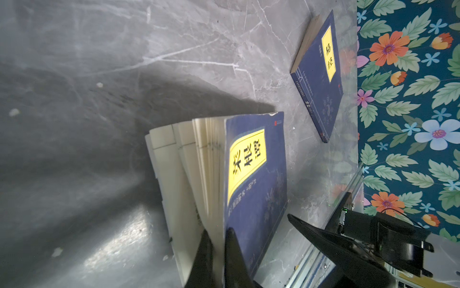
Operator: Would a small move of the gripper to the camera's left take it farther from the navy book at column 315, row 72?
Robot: yes
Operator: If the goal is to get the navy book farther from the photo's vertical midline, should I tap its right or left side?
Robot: left
